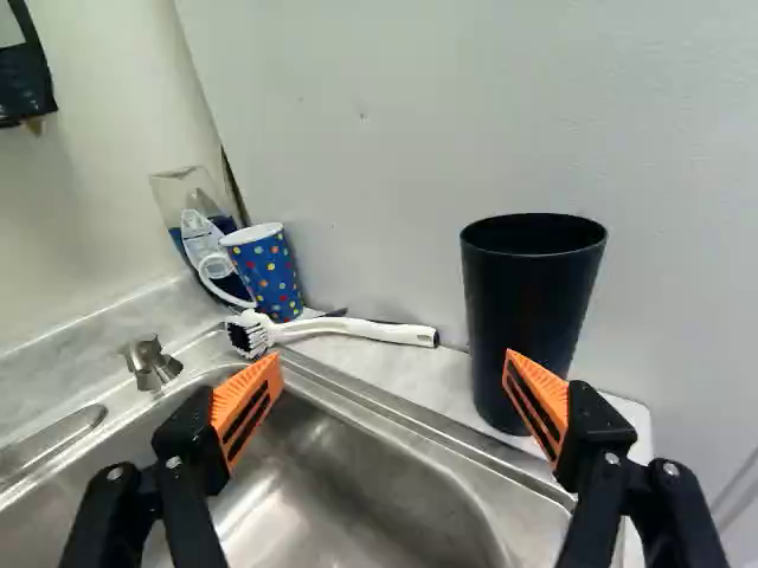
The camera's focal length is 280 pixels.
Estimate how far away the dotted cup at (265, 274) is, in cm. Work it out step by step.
Physical size ≈ 7.7 cm
Endpoints: (243, 283), (295, 263)
Size in the image = √((295 − 243)² + (283 − 263)²) = 56 px
Depth = focal length × physical size / size in the image = 280 × 7.7 / 56 = 38.5 cm
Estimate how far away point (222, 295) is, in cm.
41.5
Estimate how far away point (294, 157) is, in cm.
35.3
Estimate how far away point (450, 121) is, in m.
0.23
